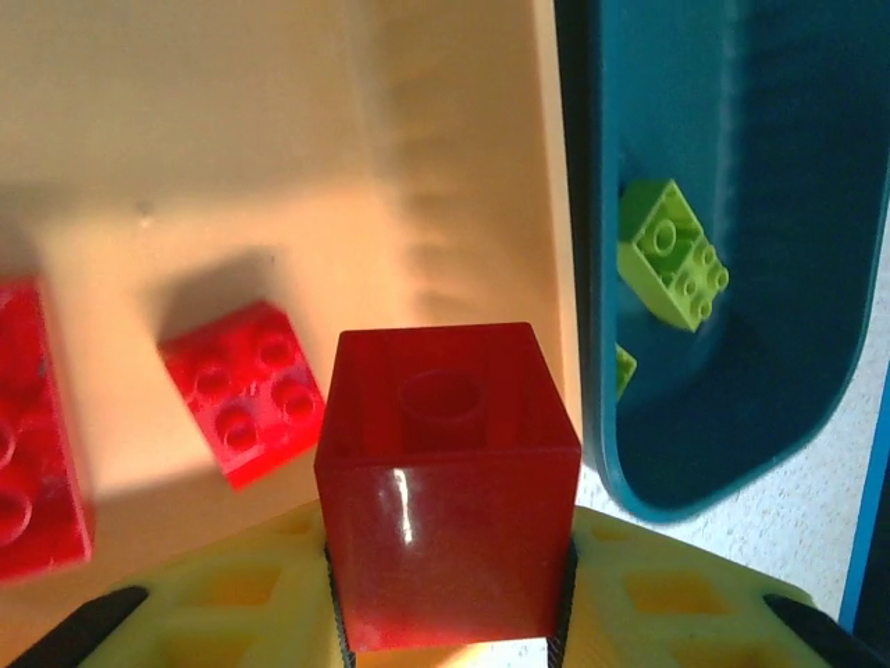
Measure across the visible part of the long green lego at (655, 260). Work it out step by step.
Actual size: about 3.7 cm
Edge pixels: (625, 279), (703, 232)
Apparent size = sqrt((703 - 625)^2 + (279 - 232)^2) = 91 px
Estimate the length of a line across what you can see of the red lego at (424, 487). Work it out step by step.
Actual size: about 3.1 cm
Edge pixels: (320, 493), (575, 480)
Apparent size = sqrt((575 - 320)^2 + (493 - 480)^2) = 255 px
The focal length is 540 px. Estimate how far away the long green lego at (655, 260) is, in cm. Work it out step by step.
Depth = focal length * actual size / apparent size = 540 * 3.7 / 91 = 22.0 cm
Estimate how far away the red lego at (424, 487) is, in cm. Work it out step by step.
Depth = focal length * actual size / apparent size = 540 * 3.1 / 255 = 6.6 cm
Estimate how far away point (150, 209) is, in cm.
13.4
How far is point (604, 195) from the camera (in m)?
0.130
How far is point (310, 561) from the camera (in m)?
0.068
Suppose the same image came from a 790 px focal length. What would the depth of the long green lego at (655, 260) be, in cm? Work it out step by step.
Depth = focal length * actual size / apparent size = 790 * 3.7 / 91 = 32.1 cm
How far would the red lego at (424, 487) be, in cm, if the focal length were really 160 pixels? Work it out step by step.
Depth = focal length * actual size / apparent size = 160 * 3.1 / 255 = 1.9 cm
